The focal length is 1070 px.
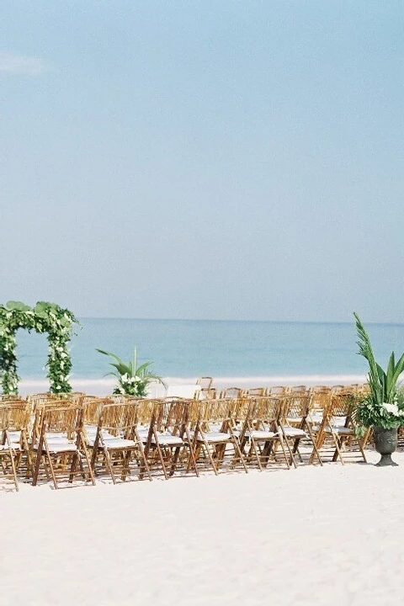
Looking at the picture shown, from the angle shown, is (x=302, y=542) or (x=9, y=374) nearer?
(x=302, y=542)

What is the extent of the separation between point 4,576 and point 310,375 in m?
50.5

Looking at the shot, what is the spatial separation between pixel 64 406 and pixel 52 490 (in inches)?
54.8

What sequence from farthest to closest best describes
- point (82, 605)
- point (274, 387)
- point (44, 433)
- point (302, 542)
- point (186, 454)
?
point (274, 387) → point (186, 454) → point (44, 433) → point (302, 542) → point (82, 605)

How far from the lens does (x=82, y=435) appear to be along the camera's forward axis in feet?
32.4

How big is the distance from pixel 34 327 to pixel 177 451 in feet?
18.0

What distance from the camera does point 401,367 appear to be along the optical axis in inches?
462

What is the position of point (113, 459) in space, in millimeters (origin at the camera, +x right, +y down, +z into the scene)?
(-904, 1589, 10883)

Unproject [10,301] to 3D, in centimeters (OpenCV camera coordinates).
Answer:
(-278, -2, 1555)

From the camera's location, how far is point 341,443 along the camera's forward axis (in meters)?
12.1

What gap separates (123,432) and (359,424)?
263cm

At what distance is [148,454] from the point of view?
10766 millimetres

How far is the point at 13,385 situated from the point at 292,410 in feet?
17.3

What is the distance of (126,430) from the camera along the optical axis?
10.3 m

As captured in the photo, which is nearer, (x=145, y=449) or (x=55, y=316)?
(x=145, y=449)

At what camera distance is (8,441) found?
9.63 meters

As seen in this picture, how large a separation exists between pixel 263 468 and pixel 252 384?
32704 millimetres

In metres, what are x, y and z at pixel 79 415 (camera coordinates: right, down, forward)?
(-1.12, 1.03, 9.76)

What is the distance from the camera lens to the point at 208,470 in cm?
1080

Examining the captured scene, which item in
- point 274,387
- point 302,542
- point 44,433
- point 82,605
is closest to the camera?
point 82,605

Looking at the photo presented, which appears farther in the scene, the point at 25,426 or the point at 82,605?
the point at 25,426

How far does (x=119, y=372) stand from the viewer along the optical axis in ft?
51.9

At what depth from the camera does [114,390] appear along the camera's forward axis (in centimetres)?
1591
